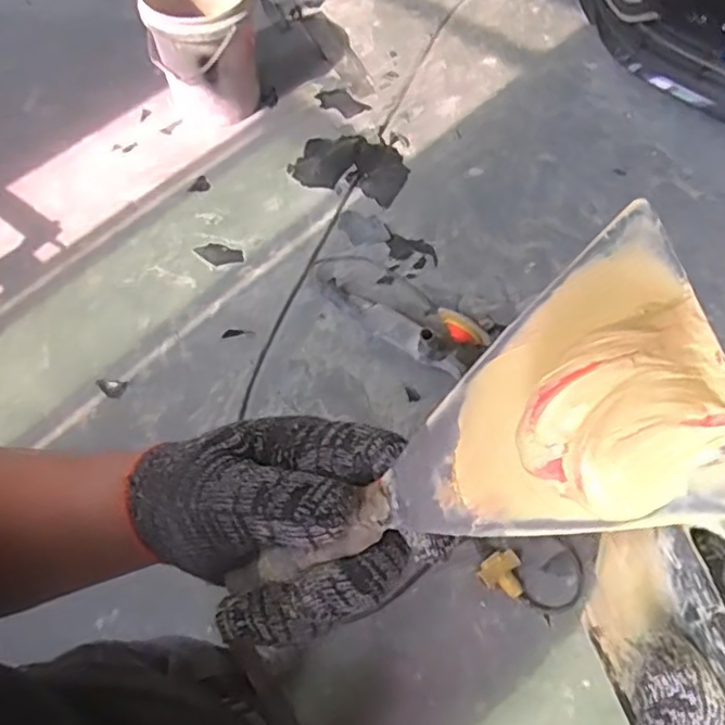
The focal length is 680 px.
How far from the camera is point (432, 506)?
21.9 centimetres

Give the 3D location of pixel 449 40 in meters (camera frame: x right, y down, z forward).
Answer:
(0.272, -1.000, 2.113)

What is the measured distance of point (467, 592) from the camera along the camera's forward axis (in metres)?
1.316

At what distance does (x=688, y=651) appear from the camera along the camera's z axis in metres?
0.179

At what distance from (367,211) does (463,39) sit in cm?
67.1

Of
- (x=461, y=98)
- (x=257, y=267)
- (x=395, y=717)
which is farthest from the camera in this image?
(x=461, y=98)

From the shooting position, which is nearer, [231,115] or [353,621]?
[353,621]

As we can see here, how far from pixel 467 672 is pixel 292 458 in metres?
1.174

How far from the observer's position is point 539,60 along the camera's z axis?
2100 millimetres

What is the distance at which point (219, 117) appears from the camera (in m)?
2.051

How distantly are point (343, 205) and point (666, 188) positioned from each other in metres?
0.913

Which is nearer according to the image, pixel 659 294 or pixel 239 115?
pixel 659 294

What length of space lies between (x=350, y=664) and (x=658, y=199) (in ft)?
4.806

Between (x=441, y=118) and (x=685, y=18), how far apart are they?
0.677 m

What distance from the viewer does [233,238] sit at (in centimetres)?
183.7

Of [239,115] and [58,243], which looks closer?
[58,243]

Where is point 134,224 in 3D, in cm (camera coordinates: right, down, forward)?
(-61.8, -37.4, 183.6)

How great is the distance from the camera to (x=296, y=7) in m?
2.259

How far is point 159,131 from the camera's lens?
2.095 m

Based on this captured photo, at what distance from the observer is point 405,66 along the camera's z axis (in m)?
2.137

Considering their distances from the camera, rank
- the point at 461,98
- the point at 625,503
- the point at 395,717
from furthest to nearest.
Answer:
1. the point at 461,98
2. the point at 395,717
3. the point at 625,503

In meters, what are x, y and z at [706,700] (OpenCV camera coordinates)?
(0.088, 0.087, 0.174)

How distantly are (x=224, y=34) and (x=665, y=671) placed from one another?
189.9cm
